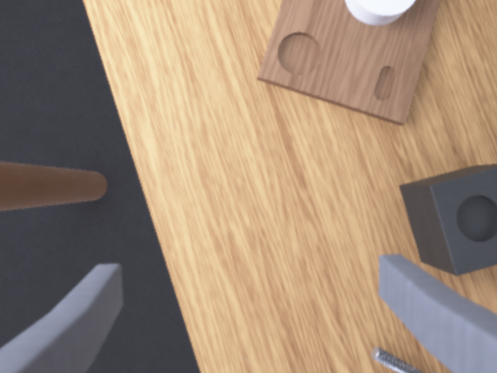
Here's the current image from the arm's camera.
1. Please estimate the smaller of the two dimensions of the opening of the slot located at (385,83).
1.3 centimeters.
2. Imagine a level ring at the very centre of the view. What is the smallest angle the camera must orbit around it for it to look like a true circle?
3°.
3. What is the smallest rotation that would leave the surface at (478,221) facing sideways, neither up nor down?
90°.
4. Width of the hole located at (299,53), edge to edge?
3.5 centimeters.
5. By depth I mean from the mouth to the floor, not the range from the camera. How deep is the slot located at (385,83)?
0.4 centimeters.
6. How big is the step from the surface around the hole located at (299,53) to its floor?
0.6 centimeters.
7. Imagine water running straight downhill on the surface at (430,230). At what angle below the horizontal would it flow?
90°.
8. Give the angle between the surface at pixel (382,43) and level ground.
0°.
